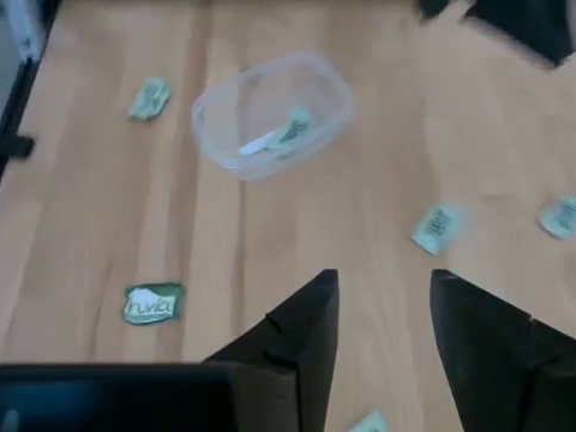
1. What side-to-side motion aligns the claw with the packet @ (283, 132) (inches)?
Close to 3.0 inches left.
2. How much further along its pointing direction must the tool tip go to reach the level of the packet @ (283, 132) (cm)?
About 30.3 centimetres, forward only.
